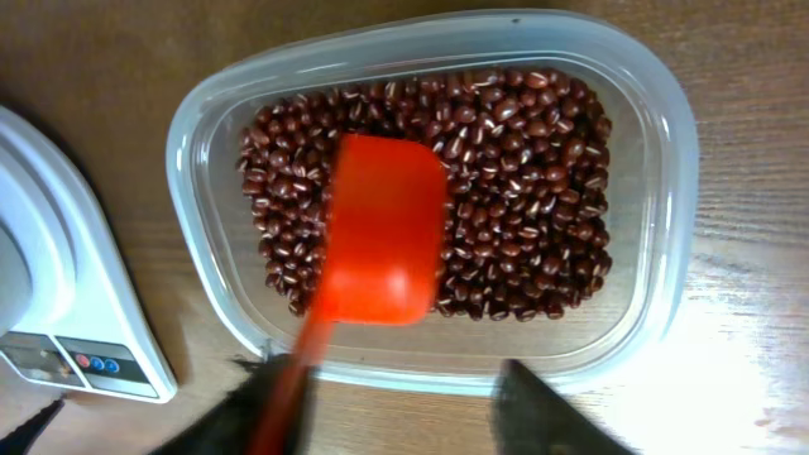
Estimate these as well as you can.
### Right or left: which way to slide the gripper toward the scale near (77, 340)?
Left, I think.

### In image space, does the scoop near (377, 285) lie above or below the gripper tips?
In the picture, the scoop near (377, 285) is above the gripper tips.

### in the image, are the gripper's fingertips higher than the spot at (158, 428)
Yes.

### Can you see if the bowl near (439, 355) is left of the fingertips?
no

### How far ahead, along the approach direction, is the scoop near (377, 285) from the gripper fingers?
I'd say 3.1 cm.

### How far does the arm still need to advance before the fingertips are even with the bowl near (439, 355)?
Roughly 4.7 cm ahead of the tips.

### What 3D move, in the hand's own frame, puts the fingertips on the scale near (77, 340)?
You'd move 22.7 cm left, 11.9 cm down and 15.2 cm forward.

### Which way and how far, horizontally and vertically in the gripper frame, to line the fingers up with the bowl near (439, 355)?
Aligning the claw with the bowl near (439, 355) in the tool frame takes 1.4 cm right and 3.6 cm down.

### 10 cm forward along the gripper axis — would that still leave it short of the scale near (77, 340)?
yes

